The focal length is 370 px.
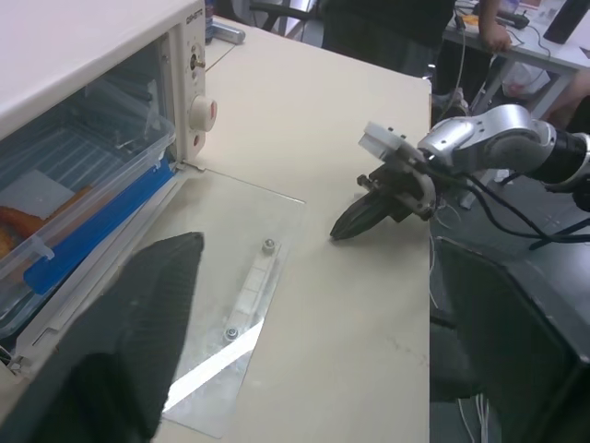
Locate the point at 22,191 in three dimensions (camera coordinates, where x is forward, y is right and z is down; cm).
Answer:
(31.4, -23.8, -2.7)

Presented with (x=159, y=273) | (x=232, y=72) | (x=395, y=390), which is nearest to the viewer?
(x=159, y=273)

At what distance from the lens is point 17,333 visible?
0.831ft

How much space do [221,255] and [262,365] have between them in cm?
11.0

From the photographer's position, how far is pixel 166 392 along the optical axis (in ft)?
0.252

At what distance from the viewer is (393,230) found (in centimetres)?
40.4

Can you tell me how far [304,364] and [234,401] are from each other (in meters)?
0.060

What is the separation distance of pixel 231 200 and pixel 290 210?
65 millimetres

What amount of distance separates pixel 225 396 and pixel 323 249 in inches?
6.52

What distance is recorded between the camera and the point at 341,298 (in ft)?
1.098

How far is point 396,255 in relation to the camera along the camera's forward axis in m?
0.380

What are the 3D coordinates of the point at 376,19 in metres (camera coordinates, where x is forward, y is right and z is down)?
(0.977, 0.221, -0.551)

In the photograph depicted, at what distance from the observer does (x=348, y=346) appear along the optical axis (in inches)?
11.93

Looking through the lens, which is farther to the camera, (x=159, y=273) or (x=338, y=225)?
(x=338, y=225)

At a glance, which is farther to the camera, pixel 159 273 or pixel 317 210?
pixel 317 210

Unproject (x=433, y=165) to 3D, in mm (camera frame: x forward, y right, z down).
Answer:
(369, 141, -58)

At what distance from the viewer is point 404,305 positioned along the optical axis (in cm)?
34.1

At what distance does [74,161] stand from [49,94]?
19.8cm

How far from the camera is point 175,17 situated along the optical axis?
0.274 metres

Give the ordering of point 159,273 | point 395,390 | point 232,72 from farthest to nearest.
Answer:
point 232,72, point 395,390, point 159,273

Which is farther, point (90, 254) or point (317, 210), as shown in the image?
point (317, 210)

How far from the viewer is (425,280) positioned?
0.364 meters

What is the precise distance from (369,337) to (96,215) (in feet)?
0.822
